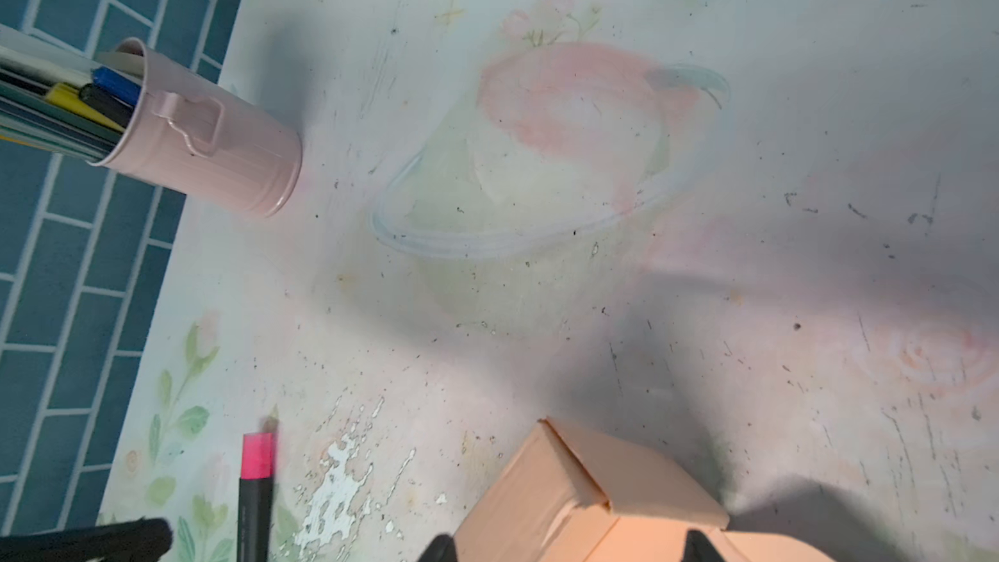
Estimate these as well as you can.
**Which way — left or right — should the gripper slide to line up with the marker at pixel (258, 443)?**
left

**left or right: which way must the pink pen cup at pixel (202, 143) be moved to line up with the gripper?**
right

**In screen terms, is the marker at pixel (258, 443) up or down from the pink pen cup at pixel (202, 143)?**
down

